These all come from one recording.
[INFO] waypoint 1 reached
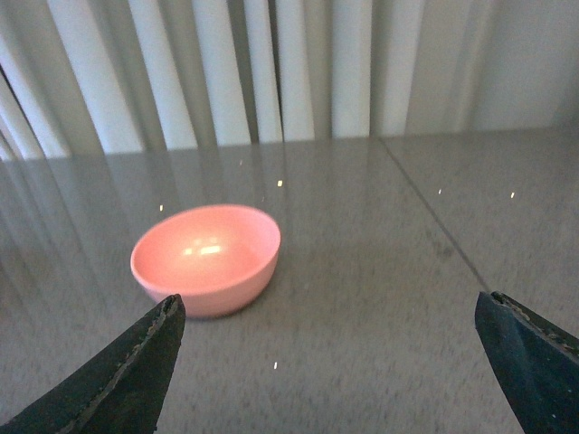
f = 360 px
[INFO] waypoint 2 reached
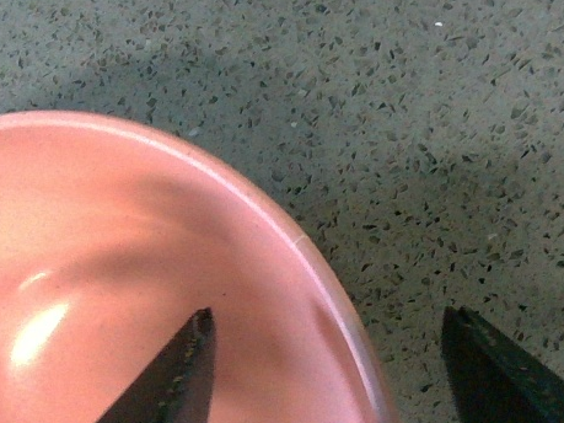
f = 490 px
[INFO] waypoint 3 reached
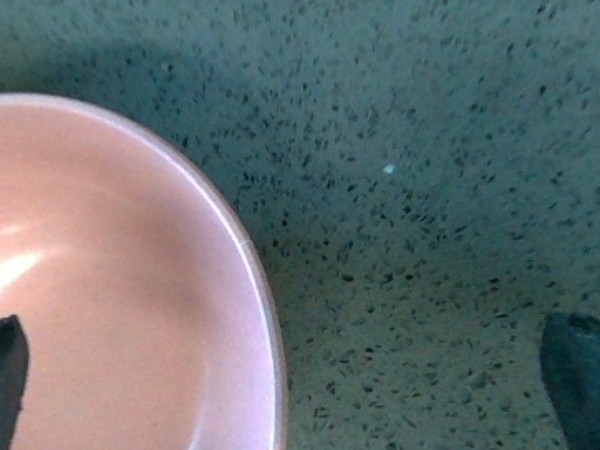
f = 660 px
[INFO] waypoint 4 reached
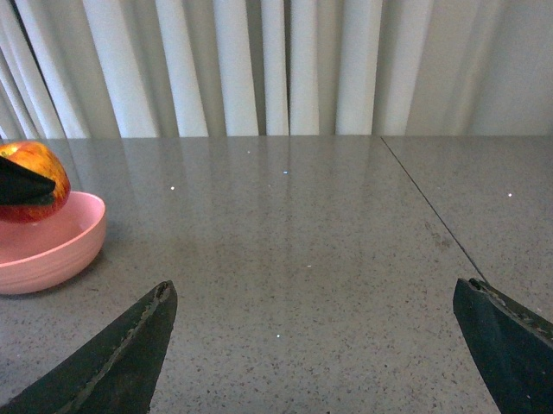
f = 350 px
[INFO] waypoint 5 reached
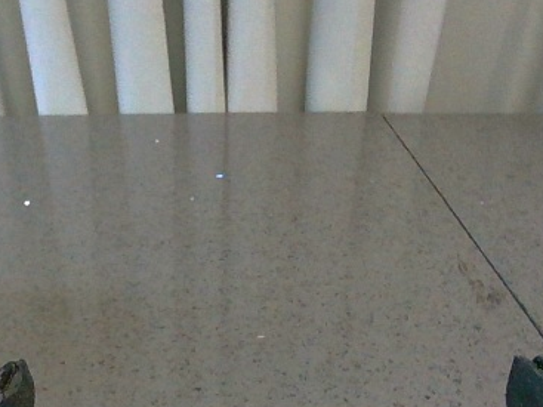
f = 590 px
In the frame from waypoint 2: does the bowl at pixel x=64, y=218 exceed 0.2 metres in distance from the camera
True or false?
False.

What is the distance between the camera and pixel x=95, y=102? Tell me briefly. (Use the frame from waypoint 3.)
Pixel x=95, y=102 has a depth from the camera of 0.208 metres.

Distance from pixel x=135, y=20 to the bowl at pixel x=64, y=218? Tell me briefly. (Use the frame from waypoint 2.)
The bowl at pixel x=64, y=218 and pixel x=135, y=20 are 0.068 metres apart.

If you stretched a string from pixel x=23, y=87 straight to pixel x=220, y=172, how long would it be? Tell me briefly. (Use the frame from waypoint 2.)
The Euclidean distance from pixel x=23, y=87 to pixel x=220, y=172 measures 0.111 metres.

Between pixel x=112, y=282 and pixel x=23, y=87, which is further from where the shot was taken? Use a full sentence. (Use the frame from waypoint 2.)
Of pixel x=23, y=87 and pixel x=112, y=282, the one sitting further away is pixel x=23, y=87.

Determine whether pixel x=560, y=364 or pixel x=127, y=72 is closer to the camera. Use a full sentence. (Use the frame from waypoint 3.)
Looking at pixel x=560, y=364 and pixel x=127, y=72, the camera sits closer to pixel x=560, y=364.

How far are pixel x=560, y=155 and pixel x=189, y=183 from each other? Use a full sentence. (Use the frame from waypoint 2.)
Measured in 3D, the distance from pixel x=560, y=155 to pixel x=189, y=183 is 0.091 metres.

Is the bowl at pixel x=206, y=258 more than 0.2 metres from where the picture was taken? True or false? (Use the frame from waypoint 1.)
True.

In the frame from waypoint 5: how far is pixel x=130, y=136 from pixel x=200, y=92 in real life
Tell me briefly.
The distance from pixel x=200, y=92 to pixel x=130, y=136 is 0.116 metres.

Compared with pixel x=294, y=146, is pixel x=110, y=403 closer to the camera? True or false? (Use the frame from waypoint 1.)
True.

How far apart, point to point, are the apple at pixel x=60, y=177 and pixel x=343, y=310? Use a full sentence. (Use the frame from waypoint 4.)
The apple at pixel x=60, y=177 and pixel x=343, y=310 sit about 0.265 metres from each other.

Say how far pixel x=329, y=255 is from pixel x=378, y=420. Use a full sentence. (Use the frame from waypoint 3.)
The actual distance between pixel x=329, y=255 and pixel x=378, y=420 is close to 0.046 metres.

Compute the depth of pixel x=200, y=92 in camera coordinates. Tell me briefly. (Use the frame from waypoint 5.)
The photo places pixel x=200, y=92 at a depth of 0.709 metres.

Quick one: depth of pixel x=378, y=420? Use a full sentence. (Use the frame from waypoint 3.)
From where the picture was taken, pixel x=378, y=420 is about 0.185 metres away.

